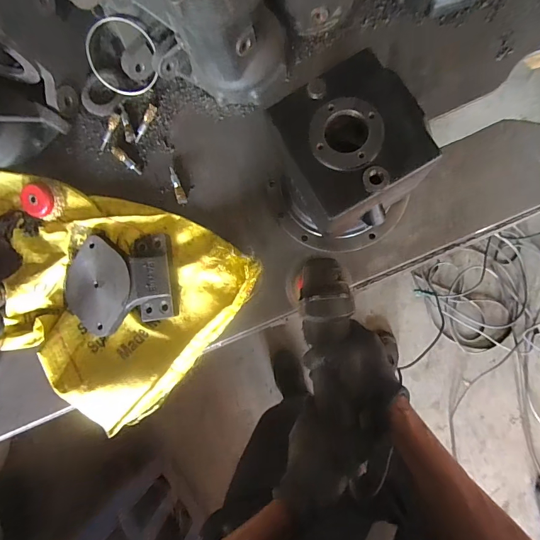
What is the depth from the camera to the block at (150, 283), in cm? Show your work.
Edges: (145, 235), (156, 321)
True span parallel to the image plane ≈ 14.7 cm
Span in pixels = √((156 − 145)² + (321 − 235)²) = 87 px
Focal length ≈ 360 px
Distance = focal length × true span / span in pixels = 360 × 14.7 / 87 = 60.8 cm
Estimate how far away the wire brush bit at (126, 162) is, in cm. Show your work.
Edges: (111, 146), (141, 174)
True span parallel to the image plane ≈ 7.4 cm
Span in pixels = √((141 − 111)² + (174 − 146)²) = 41 px
Distance = focal length × true span / span in pixels = 360 × 7.4 / 41 = 65.0 cm
